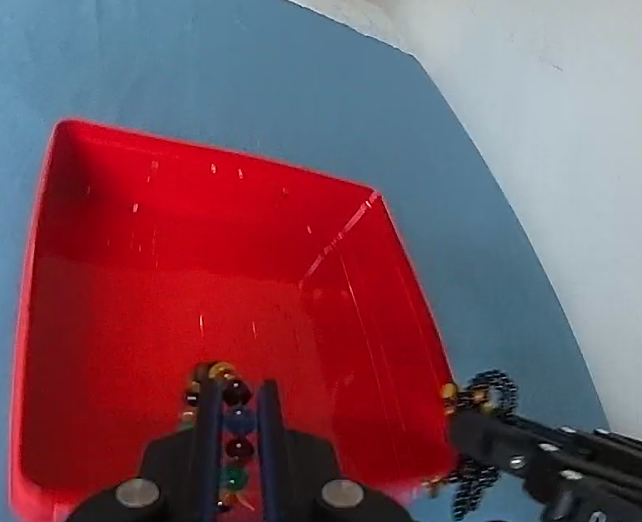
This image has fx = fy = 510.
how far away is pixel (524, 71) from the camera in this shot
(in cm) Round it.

82 centimeters

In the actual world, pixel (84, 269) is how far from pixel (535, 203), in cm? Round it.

69 centimeters

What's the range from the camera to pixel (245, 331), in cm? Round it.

34 centimeters

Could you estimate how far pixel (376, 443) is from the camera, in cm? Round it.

33 centimeters

